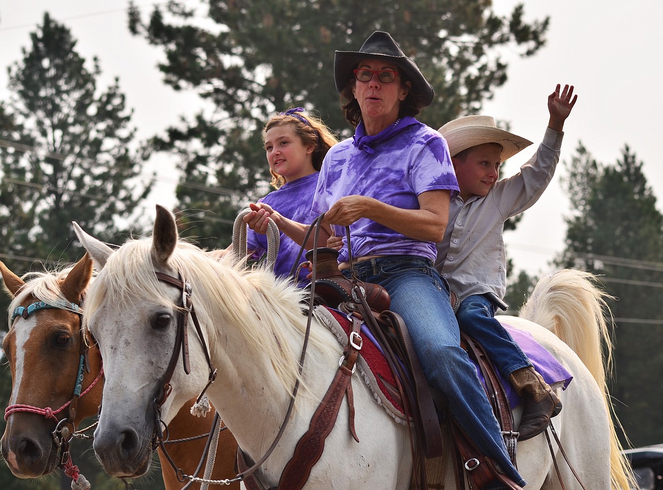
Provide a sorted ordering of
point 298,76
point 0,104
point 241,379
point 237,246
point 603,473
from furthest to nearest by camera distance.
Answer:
1. point 0,104
2. point 298,76
3. point 603,473
4. point 237,246
5. point 241,379

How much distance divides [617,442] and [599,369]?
0.50m

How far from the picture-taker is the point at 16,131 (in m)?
28.4

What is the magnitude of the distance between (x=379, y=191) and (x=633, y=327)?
32.8 m

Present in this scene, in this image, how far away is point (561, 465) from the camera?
4.24m

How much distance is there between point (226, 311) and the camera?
2961mm

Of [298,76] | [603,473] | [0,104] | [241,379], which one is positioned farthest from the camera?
[0,104]

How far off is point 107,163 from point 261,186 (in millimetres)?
10376

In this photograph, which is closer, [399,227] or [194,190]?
[399,227]

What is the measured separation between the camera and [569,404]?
440cm

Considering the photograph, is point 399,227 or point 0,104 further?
point 0,104

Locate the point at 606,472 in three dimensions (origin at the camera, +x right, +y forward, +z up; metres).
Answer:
(1.62, 4.43, -1.34)

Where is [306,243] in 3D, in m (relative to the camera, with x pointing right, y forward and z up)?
(-0.13, 3.89, 0.01)

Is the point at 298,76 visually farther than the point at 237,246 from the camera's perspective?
Yes

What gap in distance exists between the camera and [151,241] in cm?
292

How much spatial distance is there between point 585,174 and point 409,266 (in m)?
35.1

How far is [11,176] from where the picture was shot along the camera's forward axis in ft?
84.2

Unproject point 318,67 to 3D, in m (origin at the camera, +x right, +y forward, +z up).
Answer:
(-0.35, 19.59, 4.61)

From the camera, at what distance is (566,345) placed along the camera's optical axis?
198 inches

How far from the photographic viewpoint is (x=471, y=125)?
4461 mm

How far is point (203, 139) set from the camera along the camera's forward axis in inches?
806

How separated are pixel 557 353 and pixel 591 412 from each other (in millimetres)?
398

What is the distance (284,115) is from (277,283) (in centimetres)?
207
